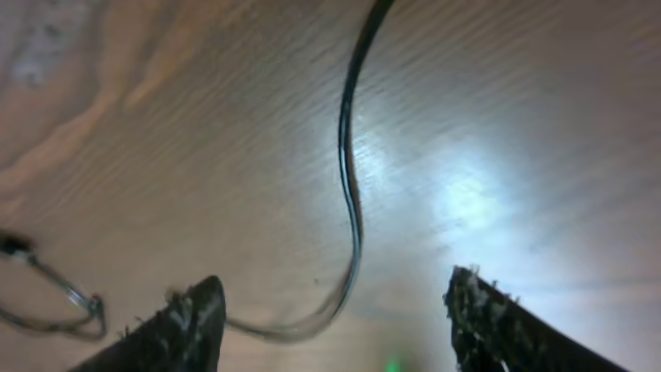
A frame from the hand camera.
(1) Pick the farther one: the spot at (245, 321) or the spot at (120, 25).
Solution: the spot at (245, 321)
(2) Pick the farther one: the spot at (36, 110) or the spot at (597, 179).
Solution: the spot at (36, 110)
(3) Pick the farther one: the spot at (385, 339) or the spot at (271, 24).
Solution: the spot at (385, 339)
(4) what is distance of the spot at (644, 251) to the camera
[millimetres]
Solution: approximately 165mm
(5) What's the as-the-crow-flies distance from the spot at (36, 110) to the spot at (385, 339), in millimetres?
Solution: approximately 276mm
